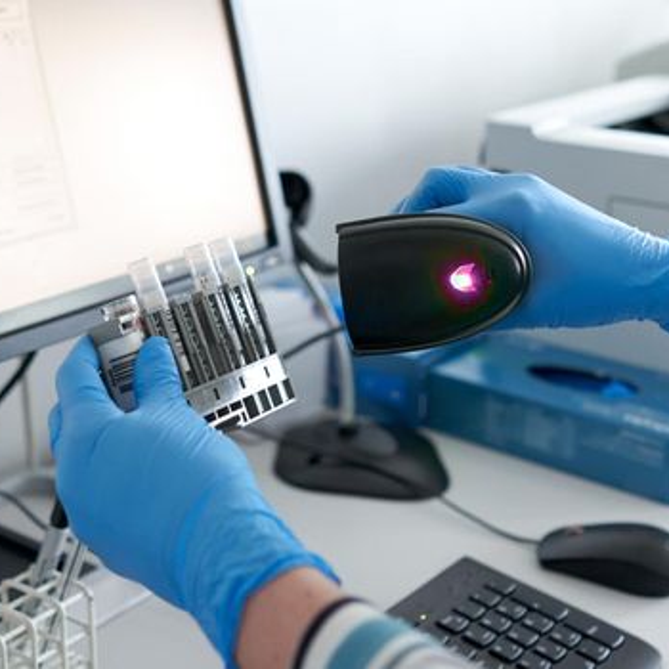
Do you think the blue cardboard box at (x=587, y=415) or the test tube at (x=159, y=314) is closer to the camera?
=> the test tube
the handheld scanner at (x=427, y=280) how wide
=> 2.7 inches
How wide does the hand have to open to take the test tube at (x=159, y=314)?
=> 0.5 inches
